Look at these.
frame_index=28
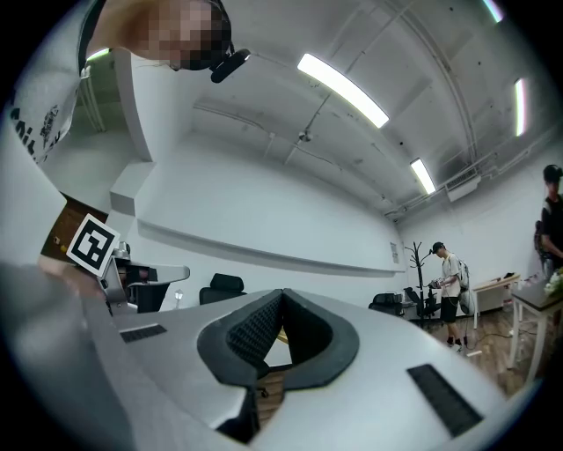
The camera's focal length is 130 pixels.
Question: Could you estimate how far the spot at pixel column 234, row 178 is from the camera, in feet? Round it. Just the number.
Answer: 6

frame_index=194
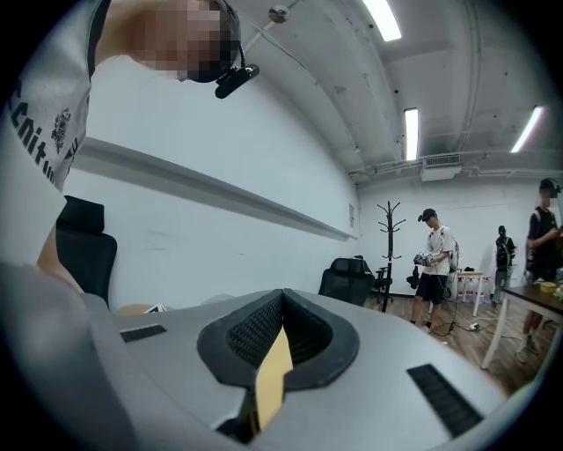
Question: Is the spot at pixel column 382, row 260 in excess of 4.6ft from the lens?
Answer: Yep.

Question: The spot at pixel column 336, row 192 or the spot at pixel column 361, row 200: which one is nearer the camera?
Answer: spot at pixel column 336, row 192

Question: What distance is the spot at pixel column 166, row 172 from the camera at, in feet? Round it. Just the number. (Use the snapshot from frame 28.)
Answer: 4

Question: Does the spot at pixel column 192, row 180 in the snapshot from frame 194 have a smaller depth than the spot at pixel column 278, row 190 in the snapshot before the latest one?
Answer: Yep.

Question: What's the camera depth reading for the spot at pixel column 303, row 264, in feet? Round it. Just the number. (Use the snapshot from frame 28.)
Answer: 6

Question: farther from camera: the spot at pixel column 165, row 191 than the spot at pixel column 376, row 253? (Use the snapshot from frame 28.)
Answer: Nope.

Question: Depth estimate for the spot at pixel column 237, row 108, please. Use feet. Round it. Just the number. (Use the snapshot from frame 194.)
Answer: 3

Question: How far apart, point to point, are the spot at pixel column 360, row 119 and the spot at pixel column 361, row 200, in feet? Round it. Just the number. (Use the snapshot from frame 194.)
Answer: 8

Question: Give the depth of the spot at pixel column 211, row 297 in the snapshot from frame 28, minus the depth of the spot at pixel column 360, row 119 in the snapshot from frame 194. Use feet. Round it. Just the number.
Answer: -2

